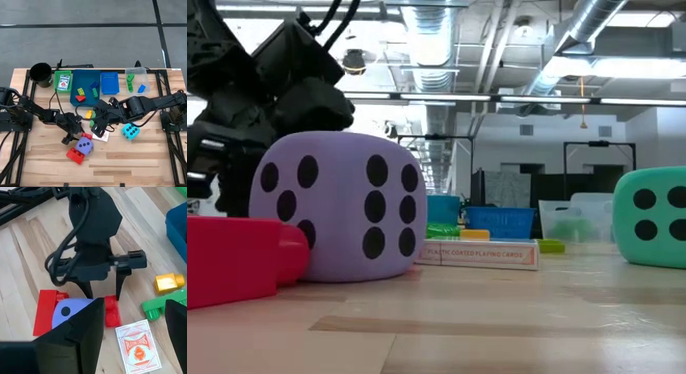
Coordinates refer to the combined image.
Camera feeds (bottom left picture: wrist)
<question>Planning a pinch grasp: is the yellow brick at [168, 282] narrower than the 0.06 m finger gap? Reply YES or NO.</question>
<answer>YES</answer>
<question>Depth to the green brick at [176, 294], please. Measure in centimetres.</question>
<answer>35.1 cm</answer>
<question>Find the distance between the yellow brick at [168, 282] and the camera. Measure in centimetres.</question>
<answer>35.9 cm</answer>
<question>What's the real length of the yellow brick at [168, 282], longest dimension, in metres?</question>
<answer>0.063 m</answer>
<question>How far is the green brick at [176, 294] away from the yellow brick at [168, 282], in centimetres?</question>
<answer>2.9 cm</answer>
